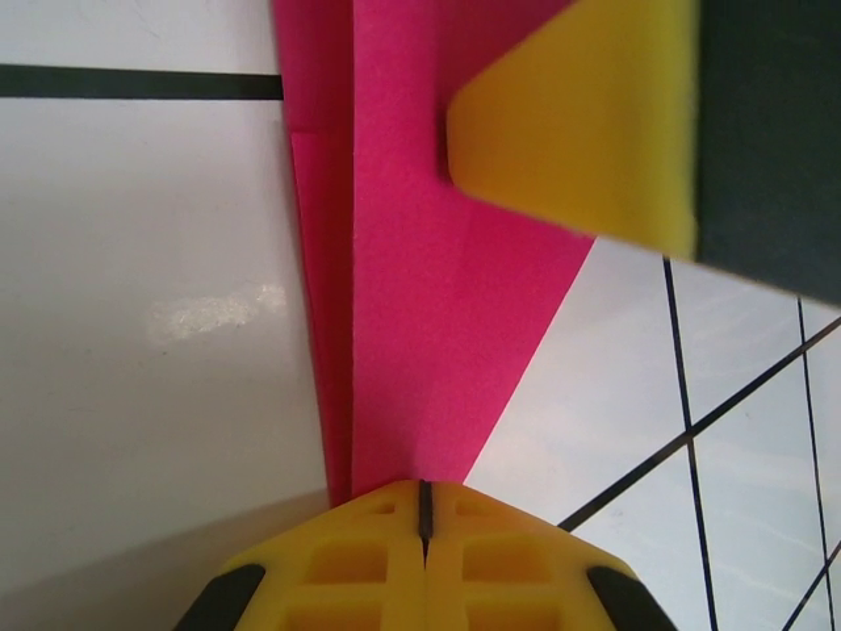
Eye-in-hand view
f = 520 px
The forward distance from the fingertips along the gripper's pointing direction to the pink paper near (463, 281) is twenty-three millimetres.
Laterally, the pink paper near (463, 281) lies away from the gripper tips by seven millimetres to the right.
